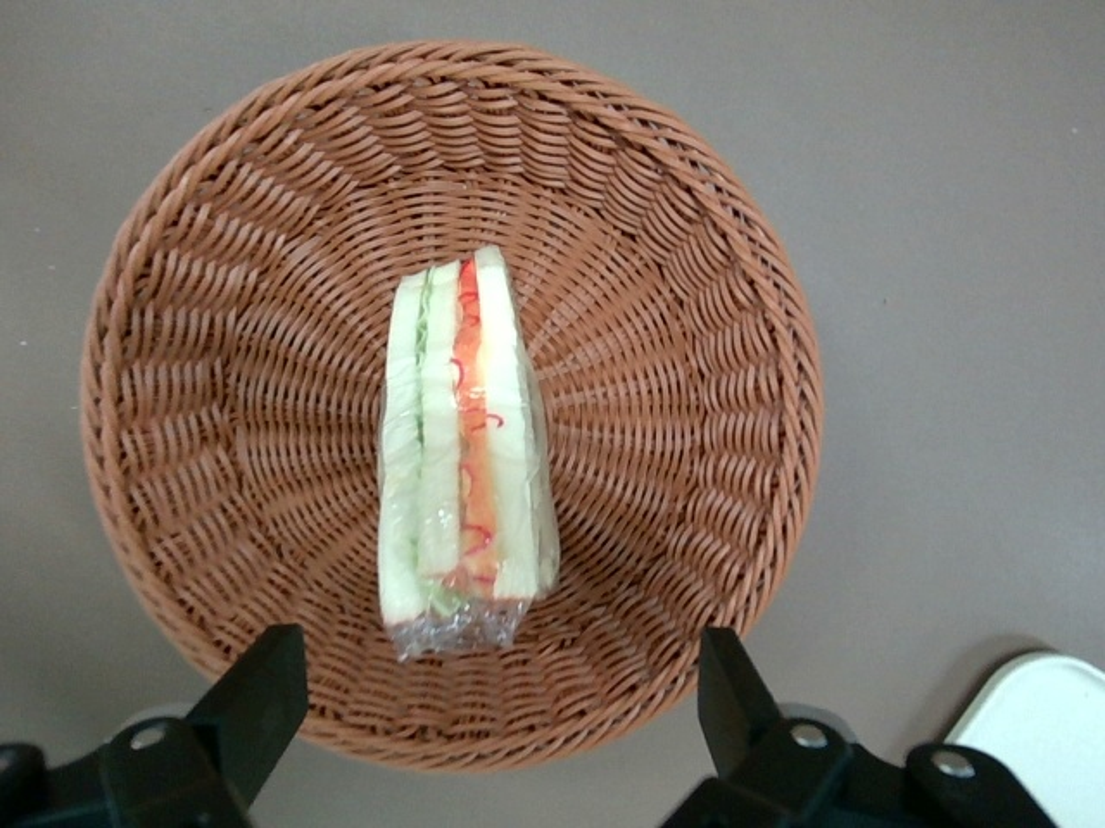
Query: What would you say the width of the wicker basket at (693, 259) is? [m] No need to be exact. Use a full sentence.
Result: The wicker basket at (693, 259) has a width of 0.29 m.
Query: Give me the range from the camera to the sandwich at (465, 457). [m] No need to be exact. Use a full sentence.
Result: Measured from the camera, the sandwich at (465, 457) is 0.21 m away.
